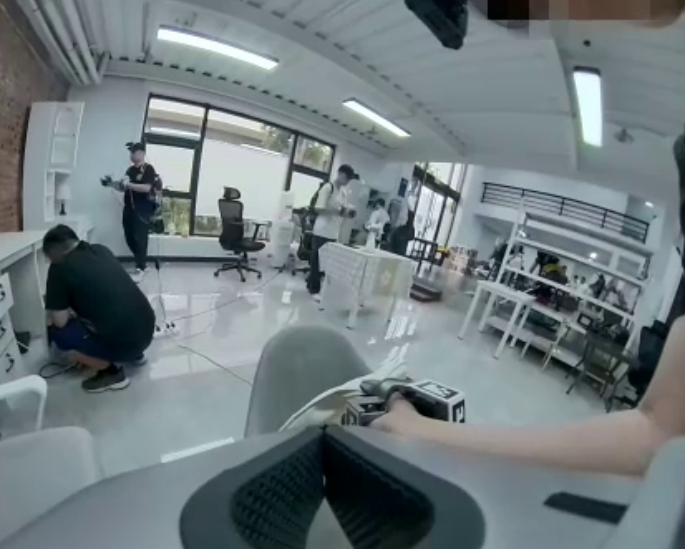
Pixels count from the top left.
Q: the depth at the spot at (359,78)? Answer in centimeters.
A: 240.5 cm
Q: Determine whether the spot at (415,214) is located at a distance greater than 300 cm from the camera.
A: yes
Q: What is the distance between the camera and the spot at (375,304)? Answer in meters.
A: 3.311 m
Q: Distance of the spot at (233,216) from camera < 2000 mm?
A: no
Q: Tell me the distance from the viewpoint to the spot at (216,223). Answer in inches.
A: 147.8 in
